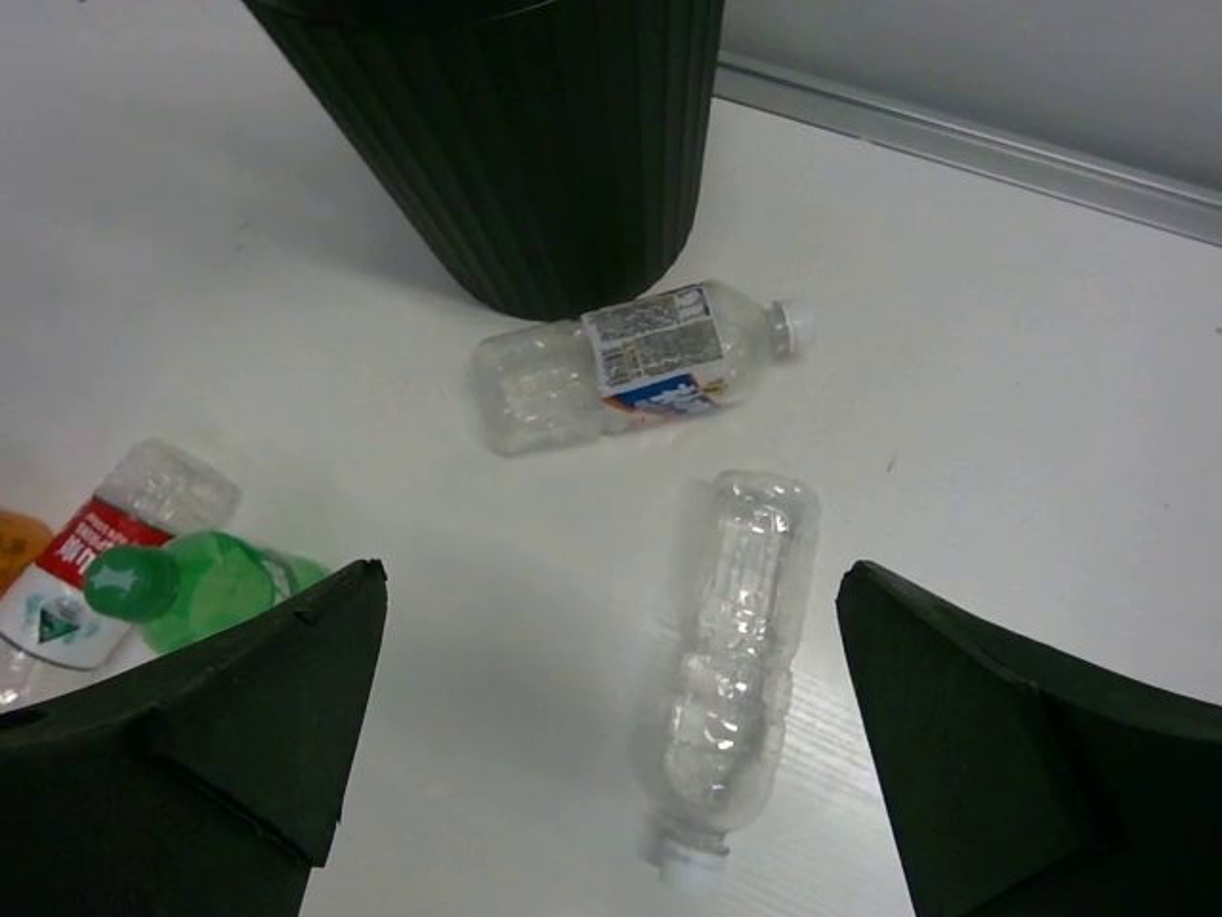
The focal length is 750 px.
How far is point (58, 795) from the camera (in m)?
0.06
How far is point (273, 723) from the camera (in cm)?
10.0
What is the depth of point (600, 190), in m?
0.36
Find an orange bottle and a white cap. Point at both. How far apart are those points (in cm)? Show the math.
Orange bottle: at (23, 535), depth ≈ 45.7 cm
White cap: at (690, 870), depth ≈ 35.7 cm
Gap across the image ≈ 42.9 cm
Depth gap = 45.7 - 35.7 = 10.0 cm
Distance = sqrt(gap across the image^2 + depth gap^2) = sqrt(42.9^2 + 10.0^2) = 44.1 cm
